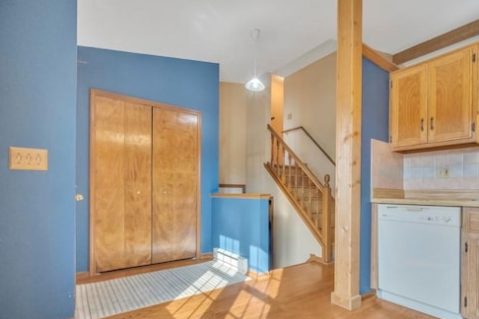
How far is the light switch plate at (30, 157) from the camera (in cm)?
169.2
